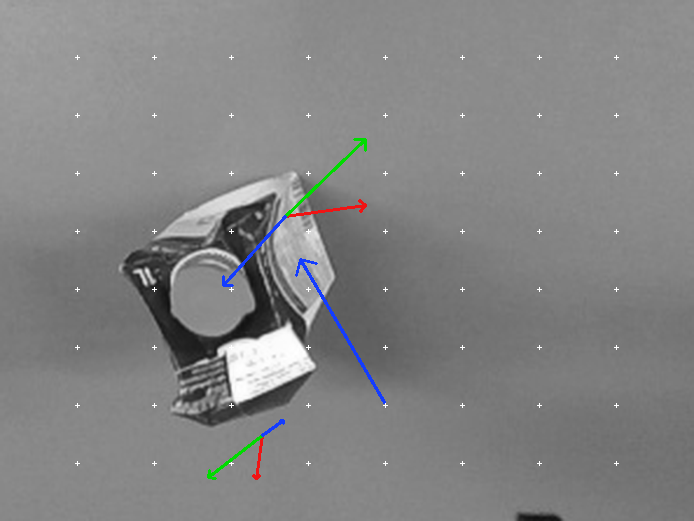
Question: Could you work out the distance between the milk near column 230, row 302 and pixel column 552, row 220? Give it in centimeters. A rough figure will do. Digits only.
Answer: 26

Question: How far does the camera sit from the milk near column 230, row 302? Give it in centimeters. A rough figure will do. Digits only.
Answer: 35

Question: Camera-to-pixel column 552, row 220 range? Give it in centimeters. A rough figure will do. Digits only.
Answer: 55

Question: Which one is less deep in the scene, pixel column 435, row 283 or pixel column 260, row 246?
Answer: pixel column 260, row 246

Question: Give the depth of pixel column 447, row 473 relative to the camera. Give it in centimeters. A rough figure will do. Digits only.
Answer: 57

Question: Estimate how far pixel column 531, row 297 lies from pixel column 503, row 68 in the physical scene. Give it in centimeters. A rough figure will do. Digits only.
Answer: 14

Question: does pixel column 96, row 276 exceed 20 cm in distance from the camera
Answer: yes

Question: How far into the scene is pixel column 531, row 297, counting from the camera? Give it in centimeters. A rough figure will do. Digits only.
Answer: 55

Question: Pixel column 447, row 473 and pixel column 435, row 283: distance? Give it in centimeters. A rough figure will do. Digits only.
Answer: 12

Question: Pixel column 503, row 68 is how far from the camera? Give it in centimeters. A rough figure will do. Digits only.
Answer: 53

